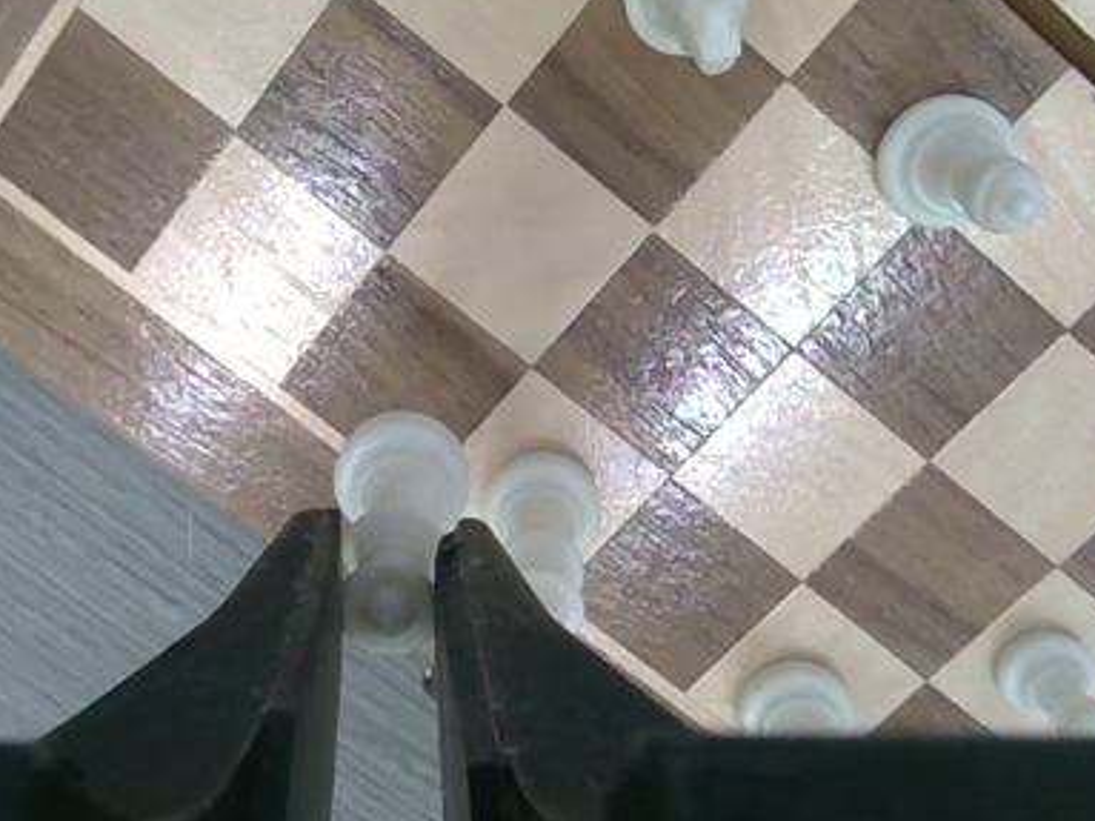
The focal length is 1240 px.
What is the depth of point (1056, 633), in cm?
21.3
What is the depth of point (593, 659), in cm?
9.7
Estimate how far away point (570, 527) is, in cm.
20.6
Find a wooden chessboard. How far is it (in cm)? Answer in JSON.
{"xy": [284, 158], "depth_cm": 19.6}
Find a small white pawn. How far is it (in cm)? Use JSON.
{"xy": [956, 175], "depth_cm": 17.8}
